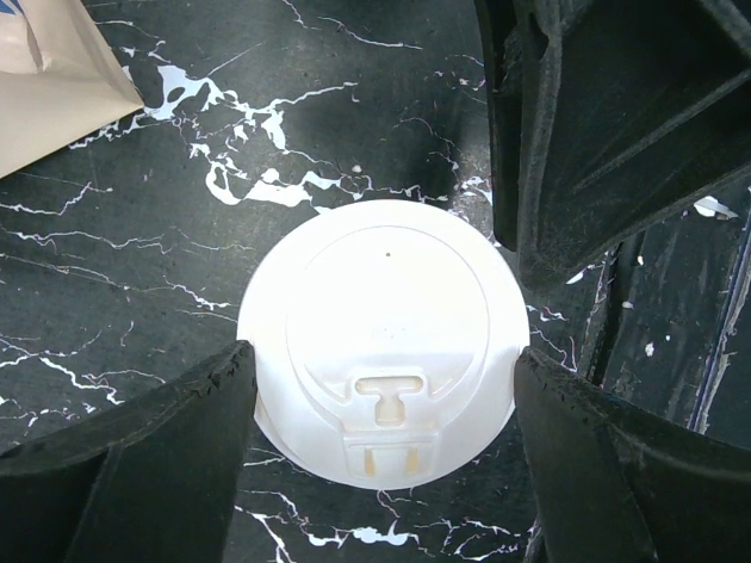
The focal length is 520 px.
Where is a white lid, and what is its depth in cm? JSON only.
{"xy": [383, 322], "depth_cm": 14.8}
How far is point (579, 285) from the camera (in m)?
0.284
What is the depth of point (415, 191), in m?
0.269
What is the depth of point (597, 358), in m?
0.290
